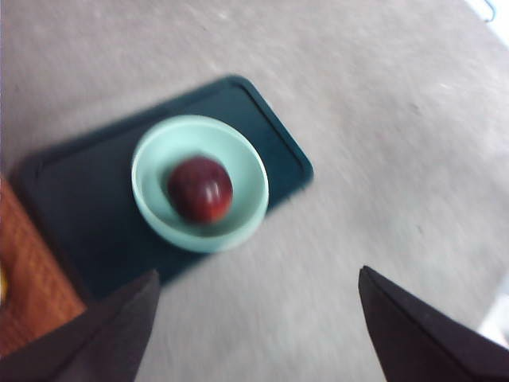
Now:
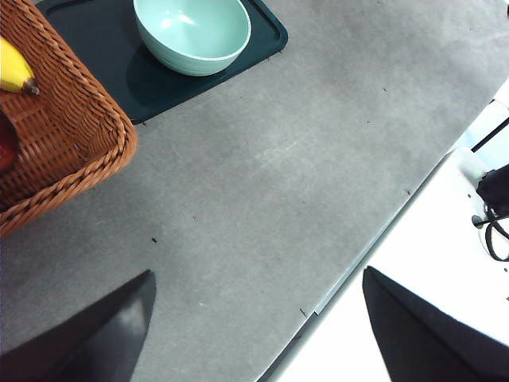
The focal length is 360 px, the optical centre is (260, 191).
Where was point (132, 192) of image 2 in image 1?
out of view
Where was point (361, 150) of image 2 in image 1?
hidden
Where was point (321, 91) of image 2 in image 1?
[348, 241]
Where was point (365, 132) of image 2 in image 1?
hidden
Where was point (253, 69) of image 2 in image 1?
[271, 219]
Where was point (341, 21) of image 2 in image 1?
[374, 143]
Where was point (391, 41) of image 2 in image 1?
[429, 164]
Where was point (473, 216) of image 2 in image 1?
out of view
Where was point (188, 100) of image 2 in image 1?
[194, 271]
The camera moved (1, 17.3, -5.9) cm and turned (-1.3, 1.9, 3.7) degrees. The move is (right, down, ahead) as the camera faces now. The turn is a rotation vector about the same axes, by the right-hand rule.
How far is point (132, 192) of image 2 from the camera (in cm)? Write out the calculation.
Match in image 1: out of view, so can't triangulate
Depth ≈ 33.9 cm
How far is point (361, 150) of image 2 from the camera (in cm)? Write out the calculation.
Match in image 1: hidden, so can't triangulate
Depth ≈ 46.5 cm
